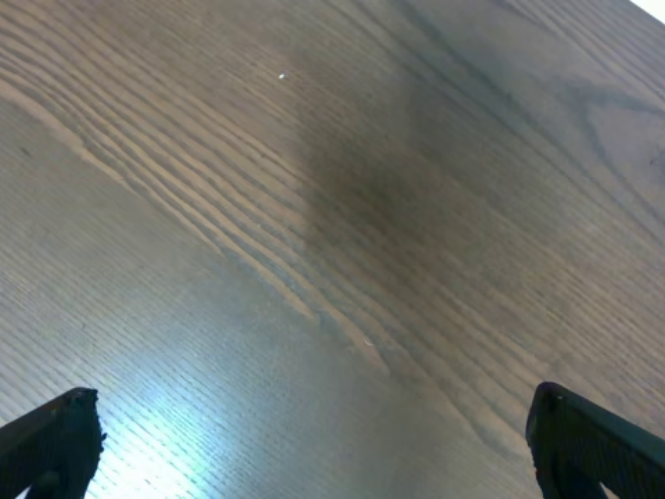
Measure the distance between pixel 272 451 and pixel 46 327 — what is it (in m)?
0.168

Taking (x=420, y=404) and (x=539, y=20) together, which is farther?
(x=539, y=20)

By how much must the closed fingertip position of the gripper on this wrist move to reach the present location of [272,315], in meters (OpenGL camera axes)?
(-0.034, -0.010, -0.207)

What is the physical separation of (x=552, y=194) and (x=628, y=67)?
126 millimetres

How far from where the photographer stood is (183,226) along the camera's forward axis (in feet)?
0.988

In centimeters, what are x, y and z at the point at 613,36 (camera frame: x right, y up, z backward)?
(22.1, 16.8, -36.7)

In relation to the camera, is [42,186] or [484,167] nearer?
[42,186]

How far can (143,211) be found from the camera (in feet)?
0.980

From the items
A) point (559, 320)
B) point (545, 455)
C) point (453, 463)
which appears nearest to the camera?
point (545, 455)

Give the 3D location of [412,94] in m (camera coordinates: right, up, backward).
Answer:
(0.058, 0.114, -0.337)

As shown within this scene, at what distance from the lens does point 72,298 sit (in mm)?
285

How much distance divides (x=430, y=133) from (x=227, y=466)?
0.269 metres

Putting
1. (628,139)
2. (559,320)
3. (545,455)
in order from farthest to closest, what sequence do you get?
(628,139) → (559,320) → (545,455)

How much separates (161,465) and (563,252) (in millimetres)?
314

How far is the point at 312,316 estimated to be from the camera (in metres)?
0.305

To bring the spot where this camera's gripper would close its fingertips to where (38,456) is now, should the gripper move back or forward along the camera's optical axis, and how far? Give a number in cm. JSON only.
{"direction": "back", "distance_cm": 2.2}

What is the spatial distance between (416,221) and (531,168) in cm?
9.8

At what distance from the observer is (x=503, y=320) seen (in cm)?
32.4

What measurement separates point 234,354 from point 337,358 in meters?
0.069

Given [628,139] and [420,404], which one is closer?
[420,404]

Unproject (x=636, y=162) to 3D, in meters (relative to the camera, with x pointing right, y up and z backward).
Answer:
(0.231, 0.066, -0.355)

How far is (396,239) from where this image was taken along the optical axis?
32.1 cm

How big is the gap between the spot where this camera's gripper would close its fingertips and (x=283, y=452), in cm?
22.1

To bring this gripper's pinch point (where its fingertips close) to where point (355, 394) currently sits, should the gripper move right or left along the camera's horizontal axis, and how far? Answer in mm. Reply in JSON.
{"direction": "right", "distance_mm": 22}

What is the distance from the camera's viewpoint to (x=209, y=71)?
12.52 inches

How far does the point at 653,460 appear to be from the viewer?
0.216 ft

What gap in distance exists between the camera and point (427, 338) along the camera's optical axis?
314mm
